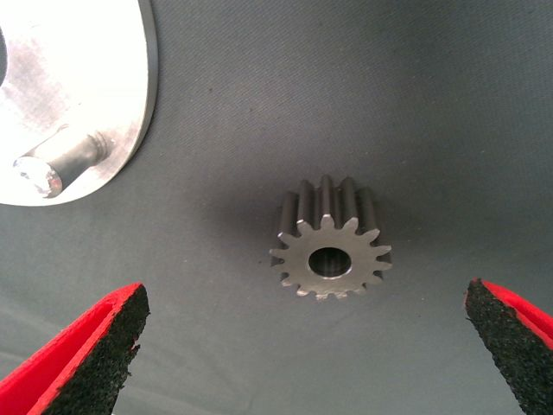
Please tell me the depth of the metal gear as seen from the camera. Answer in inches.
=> 4 in
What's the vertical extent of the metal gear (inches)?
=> 1 in
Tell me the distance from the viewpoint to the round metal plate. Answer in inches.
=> 4 in
